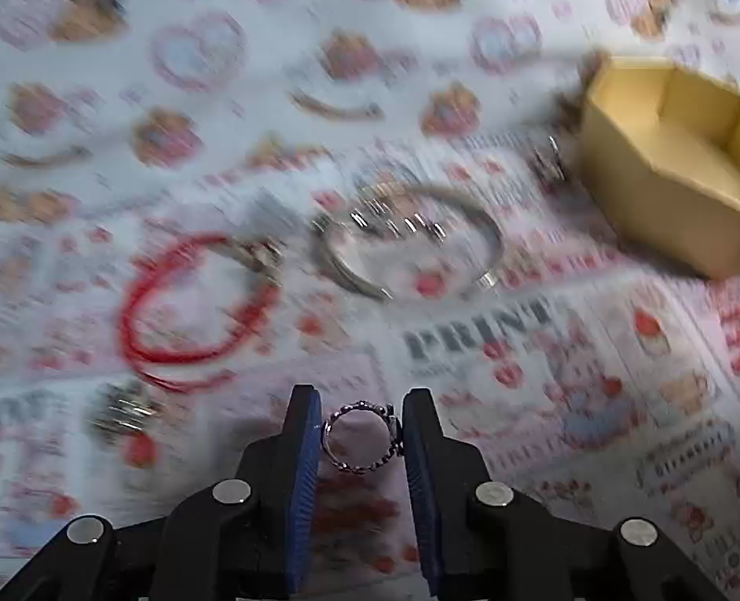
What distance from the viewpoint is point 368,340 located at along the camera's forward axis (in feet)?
0.510

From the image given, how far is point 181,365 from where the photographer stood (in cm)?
14.7

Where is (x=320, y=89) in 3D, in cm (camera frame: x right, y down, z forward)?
(-2.1, -8.8, 18.8)

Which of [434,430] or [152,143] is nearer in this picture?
[434,430]

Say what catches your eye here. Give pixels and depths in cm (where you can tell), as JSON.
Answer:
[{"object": "ring", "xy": [359, 438]}, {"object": "printed cloth", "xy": [634, 382], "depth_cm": 14.2}, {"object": "red cord bracelet", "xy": [194, 303]}]

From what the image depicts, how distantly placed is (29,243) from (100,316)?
0.072 m

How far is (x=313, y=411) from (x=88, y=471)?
0.077 meters

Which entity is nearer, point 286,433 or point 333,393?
point 286,433

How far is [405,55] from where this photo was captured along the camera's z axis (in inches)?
7.20

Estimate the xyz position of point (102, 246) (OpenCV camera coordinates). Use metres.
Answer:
(-0.110, -0.021, 0.177)

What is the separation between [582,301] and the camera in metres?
0.163

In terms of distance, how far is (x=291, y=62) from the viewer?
0.174 meters

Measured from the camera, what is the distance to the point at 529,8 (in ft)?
0.574

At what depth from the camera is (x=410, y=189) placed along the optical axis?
0.200 m

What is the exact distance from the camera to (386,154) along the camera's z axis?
0.698 ft

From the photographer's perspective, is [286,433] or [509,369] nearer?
[286,433]

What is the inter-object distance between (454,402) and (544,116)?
167 mm

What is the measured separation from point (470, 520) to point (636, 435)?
8.7 cm
